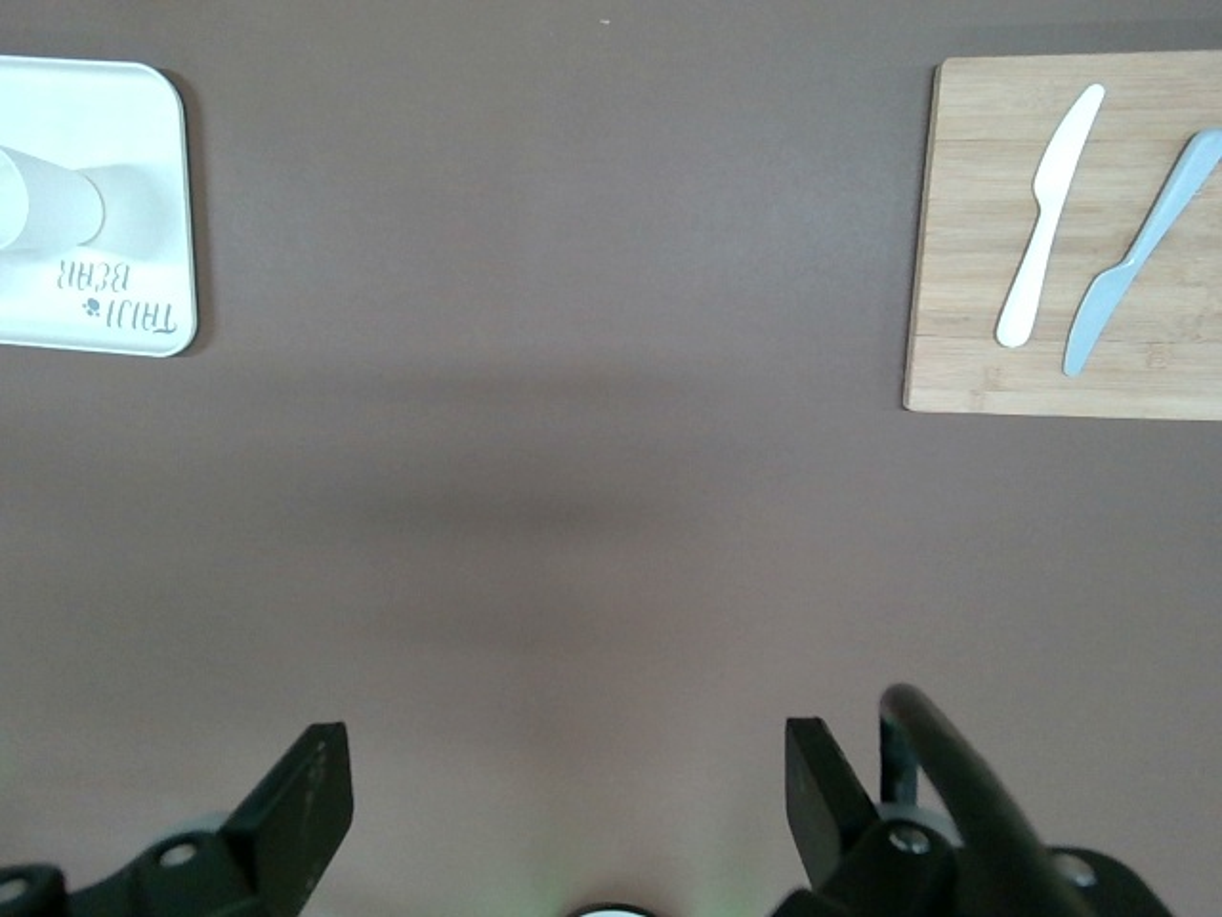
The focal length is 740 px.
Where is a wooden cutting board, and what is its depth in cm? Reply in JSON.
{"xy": [999, 106], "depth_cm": 48.8}
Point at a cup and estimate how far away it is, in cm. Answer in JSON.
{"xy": [52, 211], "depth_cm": 53.1}
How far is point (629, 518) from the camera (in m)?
0.596
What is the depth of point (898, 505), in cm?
56.8
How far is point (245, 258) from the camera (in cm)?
58.5
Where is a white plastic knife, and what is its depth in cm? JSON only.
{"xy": [1062, 153], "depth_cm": 48.8}
